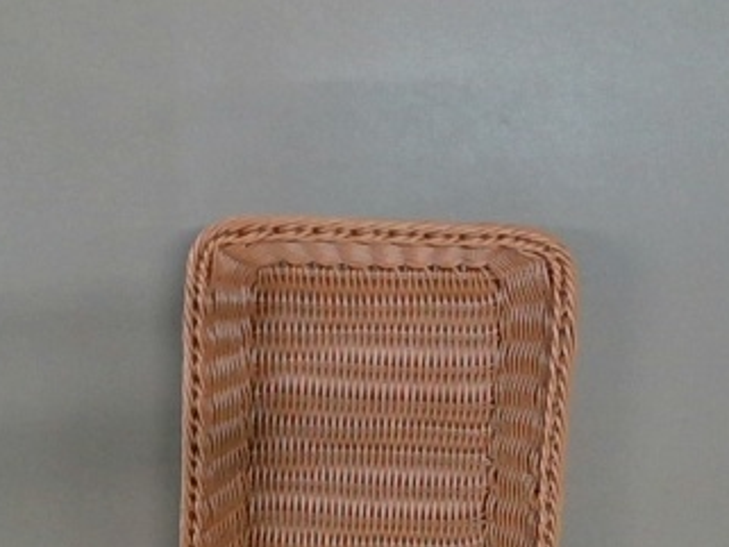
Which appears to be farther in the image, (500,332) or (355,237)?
(500,332)

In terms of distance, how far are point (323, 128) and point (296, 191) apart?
4.7cm

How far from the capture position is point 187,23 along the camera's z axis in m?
0.588

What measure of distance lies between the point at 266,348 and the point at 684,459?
12.01 inches

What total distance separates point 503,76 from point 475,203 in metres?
0.087

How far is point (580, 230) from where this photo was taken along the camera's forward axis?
60.3cm

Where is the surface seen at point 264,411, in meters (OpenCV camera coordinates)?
(-0.070, 0.097, 0.614)

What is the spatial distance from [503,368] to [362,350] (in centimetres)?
9.8

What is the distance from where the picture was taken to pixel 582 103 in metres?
0.594

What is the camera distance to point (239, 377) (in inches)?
23.62

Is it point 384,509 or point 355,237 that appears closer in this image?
point 355,237

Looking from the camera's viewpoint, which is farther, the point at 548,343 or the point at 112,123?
the point at 112,123

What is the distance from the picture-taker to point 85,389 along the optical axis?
61.4cm

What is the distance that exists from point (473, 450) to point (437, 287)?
4.67 inches

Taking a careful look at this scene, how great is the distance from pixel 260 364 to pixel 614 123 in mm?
292

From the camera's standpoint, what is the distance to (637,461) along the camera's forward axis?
0.620 meters

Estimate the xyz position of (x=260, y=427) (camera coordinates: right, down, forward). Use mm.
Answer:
(-73, 108, 615)

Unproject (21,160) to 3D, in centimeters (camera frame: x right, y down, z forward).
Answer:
(-23.4, -7.7, 59.7)

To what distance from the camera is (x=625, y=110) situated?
594 millimetres

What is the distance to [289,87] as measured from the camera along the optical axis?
0.593 m

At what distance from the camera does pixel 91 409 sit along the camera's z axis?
2.021 ft
